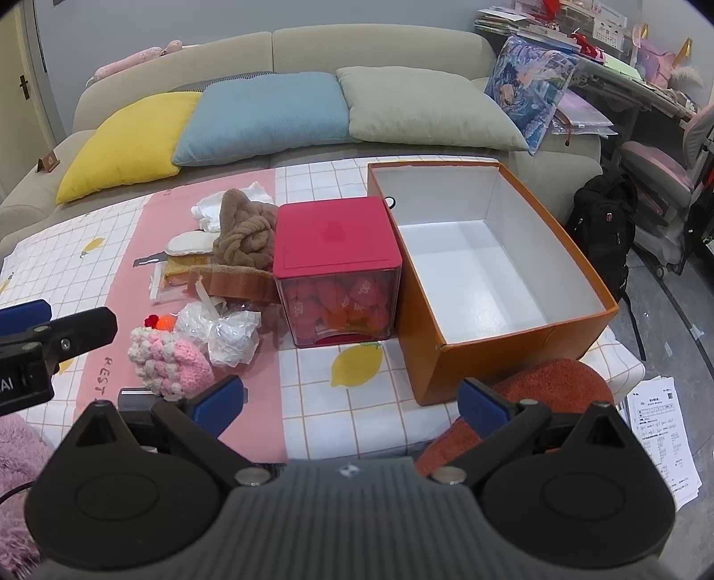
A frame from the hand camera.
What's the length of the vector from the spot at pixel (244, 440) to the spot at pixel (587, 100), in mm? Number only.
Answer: 1793
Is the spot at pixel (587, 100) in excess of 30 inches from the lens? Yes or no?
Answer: Yes
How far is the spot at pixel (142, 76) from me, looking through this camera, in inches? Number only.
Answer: 37.7
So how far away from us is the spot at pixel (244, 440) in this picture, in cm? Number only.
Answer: 30.4
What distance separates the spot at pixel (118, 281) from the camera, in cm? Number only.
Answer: 45.6
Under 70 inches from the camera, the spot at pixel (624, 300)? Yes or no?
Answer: Yes
